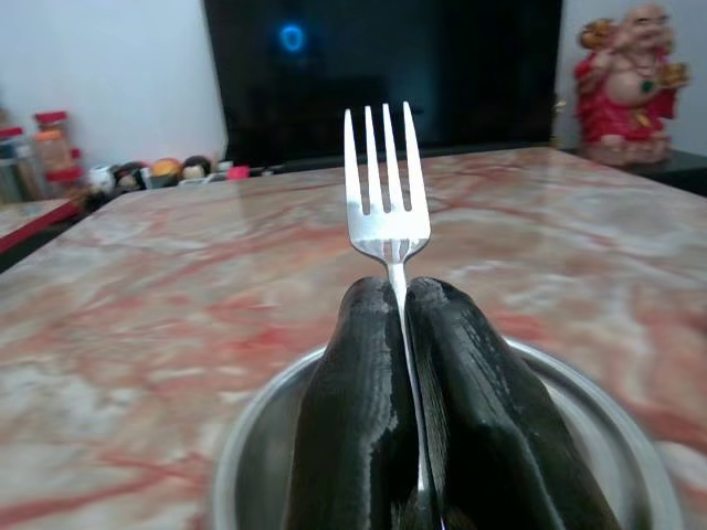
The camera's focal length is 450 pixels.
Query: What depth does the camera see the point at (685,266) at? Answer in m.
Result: 0.394m.
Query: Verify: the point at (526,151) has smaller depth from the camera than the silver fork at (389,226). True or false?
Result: False.
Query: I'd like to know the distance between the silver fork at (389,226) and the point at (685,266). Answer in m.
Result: 0.395m.
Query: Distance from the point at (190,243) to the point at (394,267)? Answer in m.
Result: 0.512m.
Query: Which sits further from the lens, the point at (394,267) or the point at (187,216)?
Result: The point at (187,216).
